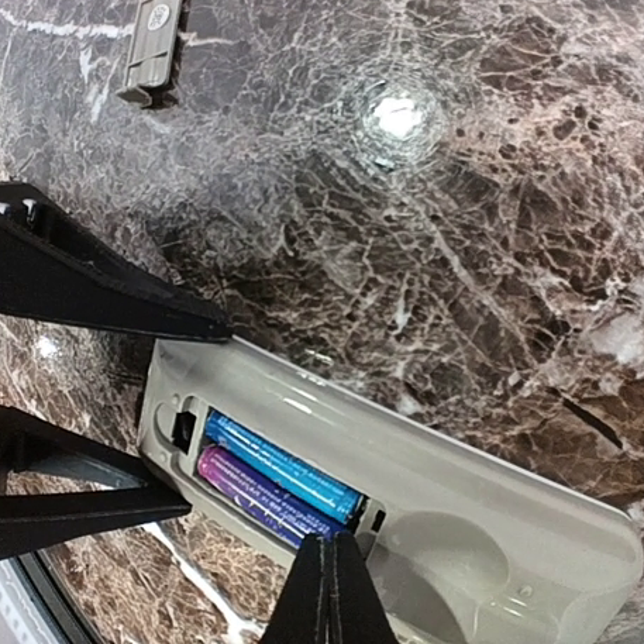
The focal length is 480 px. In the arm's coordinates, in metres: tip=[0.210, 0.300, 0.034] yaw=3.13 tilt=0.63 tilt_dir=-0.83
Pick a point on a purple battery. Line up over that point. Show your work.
Purple battery: at (259, 499)
Spot straight below the gripper: (372, 510)
Offset right in the picture ≈ -0.020 m
Offset up in the picture ≈ 0.007 m
Picture right, in the arm's axes = (cos(yaw), sin(yaw)) = (cos(3.13), sin(3.13)) = (-1.000, 0.012)
Picture up, in the arm's axes = (-sin(yaw), cos(yaw)) = (-0.012, -1.000)
Move = offset right × picture right + offset up × picture up = -0.020 × (-1.000, 0.012) + 0.007 × (-0.012, -1.000) = (0.020, -0.007) m
New position = tip + move = (0.210, 0.300) + (0.020, -0.007) = (0.230, 0.293) m
Distance to move = √(0.020² + (-0.007)²) = 0.021 m
Lined up already (within 0.02 m)? 0.021 ≥ 0.02, so no
